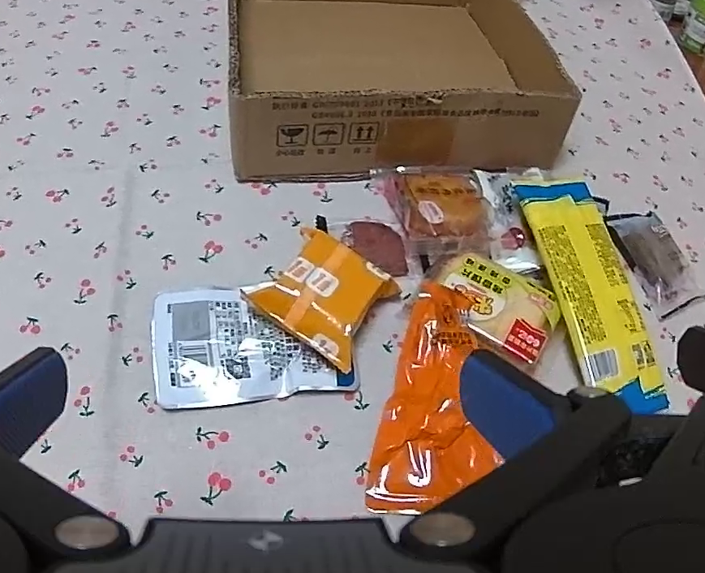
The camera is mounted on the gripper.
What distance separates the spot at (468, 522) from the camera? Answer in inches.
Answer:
~2.6 in
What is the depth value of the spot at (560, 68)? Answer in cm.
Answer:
~43.2 cm
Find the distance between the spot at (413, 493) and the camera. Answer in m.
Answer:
~0.308 m
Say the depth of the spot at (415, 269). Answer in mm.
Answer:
~398 mm
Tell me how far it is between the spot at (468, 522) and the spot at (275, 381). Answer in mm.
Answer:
~275 mm
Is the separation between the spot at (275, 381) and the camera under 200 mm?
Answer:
no
